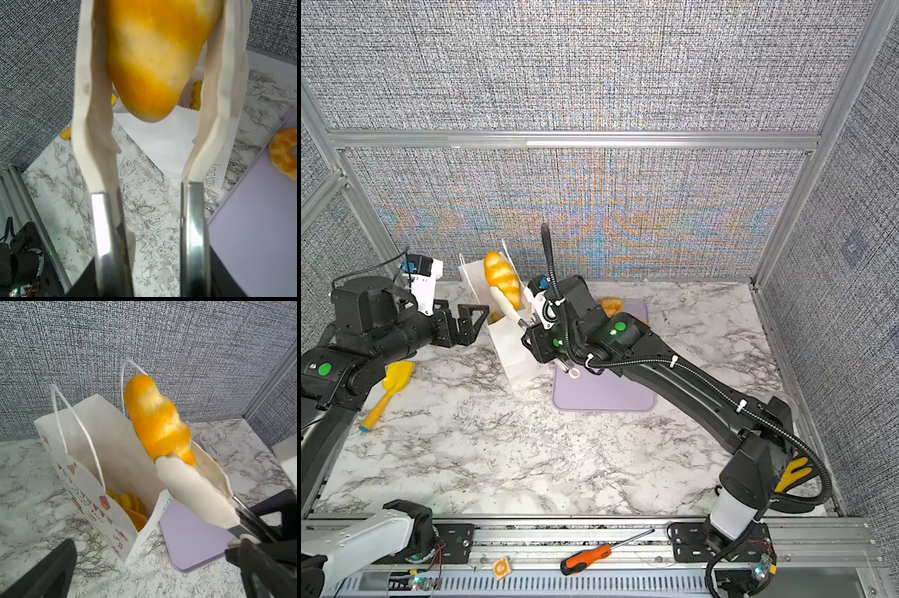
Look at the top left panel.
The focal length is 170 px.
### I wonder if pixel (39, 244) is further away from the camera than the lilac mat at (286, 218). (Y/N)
Y

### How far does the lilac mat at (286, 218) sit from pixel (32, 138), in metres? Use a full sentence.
Pixel (32, 138) and the lilac mat at (286, 218) are 0.724 m apart.

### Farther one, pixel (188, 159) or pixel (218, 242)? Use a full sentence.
Between pixel (188, 159) and pixel (218, 242), the one lying at greater depth is pixel (218, 242).

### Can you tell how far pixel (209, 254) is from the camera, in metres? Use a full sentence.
The estimated depth of pixel (209, 254) from the camera is 0.066 m.

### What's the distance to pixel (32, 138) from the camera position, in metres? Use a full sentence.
As far as I can tell, pixel (32, 138) is 0.587 m from the camera.

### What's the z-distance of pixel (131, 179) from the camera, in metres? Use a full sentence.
Pixel (131, 179) sits 0.422 m from the camera.

